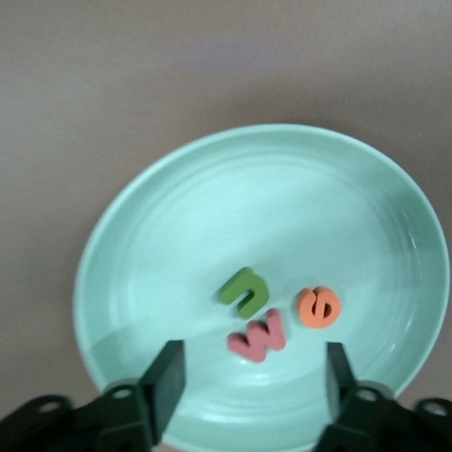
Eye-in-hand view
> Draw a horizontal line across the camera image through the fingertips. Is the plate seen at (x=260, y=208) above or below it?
Above.
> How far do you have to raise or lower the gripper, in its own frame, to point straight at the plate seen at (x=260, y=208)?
6.6 cm up.
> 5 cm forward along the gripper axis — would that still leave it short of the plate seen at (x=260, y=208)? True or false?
False.
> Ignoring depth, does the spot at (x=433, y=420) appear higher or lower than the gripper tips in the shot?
Lower.
